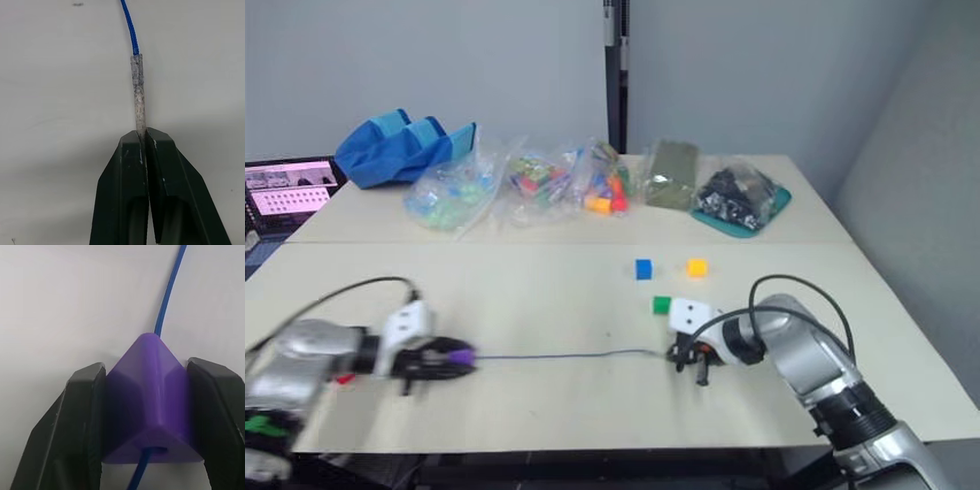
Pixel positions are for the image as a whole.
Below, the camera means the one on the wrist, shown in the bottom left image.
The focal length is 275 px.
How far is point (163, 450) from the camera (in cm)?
7.7
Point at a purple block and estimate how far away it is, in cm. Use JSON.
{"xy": [150, 403], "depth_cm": 7.0}
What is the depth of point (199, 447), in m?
0.08
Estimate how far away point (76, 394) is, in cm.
7.1
